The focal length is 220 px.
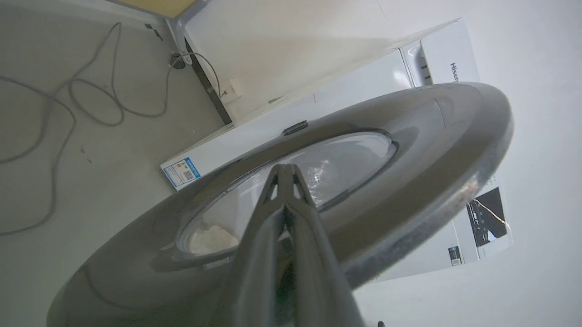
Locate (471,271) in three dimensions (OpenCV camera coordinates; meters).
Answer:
(0.949, 0.590, 1.110)

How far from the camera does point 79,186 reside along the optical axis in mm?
495

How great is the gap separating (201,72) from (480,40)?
1.18 meters

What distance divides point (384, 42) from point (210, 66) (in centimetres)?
80.5

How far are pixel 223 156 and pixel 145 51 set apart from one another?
0.57m

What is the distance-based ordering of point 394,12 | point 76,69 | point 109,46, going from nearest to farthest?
1. point 76,69
2. point 109,46
3. point 394,12

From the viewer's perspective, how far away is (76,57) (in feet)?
1.90

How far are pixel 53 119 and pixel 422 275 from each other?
162.6 cm

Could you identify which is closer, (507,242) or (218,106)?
(507,242)

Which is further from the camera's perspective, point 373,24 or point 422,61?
point 373,24

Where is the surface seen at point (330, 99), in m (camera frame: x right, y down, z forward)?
(0.092, -0.131, 0.498)

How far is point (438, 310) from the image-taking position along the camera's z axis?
1246 millimetres

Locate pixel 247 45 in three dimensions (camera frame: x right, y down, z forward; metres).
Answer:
(-0.193, -0.524, 1.021)

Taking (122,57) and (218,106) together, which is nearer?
(122,57)

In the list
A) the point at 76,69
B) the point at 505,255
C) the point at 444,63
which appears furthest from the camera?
the point at 505,255

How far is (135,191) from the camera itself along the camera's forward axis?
0.61m

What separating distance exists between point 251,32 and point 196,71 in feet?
1.05

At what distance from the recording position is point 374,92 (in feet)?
1.55

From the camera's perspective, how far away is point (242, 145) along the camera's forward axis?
0.59 m

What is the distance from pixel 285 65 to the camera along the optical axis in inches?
39.86

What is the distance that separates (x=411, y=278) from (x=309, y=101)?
1242 millimetres

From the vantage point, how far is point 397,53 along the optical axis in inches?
17.27

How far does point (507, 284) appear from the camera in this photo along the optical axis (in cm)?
107.0
